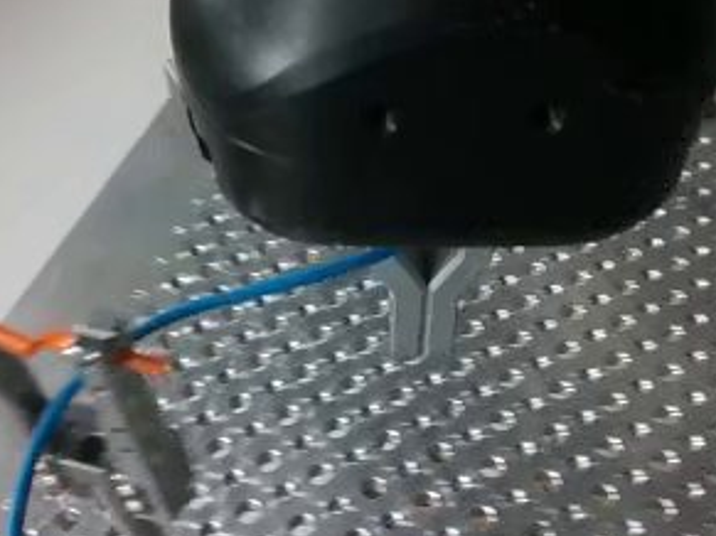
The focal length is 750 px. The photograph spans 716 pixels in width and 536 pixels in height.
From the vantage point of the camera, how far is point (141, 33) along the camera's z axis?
47.1 centimetres

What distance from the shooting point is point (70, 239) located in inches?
13.81

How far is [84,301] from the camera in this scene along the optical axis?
1.073 feet

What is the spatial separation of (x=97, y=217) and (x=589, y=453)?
245mm

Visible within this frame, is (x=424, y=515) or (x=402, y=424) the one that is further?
(x=402, y=424)

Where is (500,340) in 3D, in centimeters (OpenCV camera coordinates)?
(6.0, 3.0, 31.1)

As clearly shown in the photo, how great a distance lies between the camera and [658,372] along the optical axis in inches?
11.95

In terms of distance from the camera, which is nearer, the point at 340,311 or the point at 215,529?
the point at 215,529

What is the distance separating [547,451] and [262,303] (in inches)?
5.31

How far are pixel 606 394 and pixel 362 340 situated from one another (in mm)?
100

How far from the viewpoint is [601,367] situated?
0.991 feet

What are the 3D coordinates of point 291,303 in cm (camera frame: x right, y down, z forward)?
(-2.9, 1.6, 32.6)

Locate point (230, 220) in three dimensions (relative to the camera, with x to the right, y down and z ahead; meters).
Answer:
(-0.061, -0.023, 0.360)

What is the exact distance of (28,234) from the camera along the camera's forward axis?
1.189 ft

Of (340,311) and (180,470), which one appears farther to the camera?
(340,311)

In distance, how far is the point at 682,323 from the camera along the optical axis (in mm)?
316

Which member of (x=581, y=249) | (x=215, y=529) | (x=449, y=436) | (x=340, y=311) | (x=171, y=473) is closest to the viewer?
(x=171, y=473)

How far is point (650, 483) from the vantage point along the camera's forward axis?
27.0 centimetres

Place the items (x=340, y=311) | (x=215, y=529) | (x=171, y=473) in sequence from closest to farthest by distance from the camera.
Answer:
(x=171, y=473), (x=215, y=529), (x=340, y=311)

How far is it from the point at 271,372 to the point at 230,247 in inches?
2.87

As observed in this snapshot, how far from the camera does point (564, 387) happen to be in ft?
0.98

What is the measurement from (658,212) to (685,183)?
0.090 feet

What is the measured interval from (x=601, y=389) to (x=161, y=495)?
20.2 centimetres
